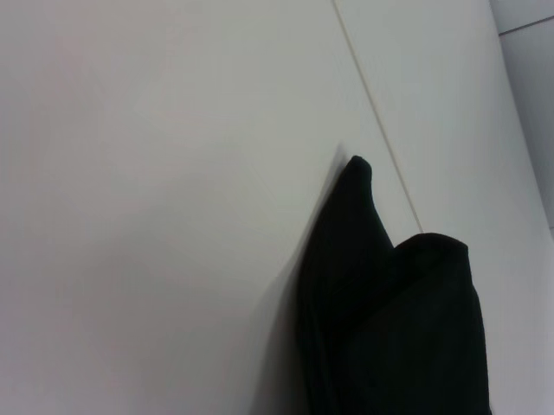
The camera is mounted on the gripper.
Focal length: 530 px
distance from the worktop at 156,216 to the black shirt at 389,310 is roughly 0.12 m
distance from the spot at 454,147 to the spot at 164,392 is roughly 0.39 m
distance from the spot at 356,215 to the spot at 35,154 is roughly 0.16 m
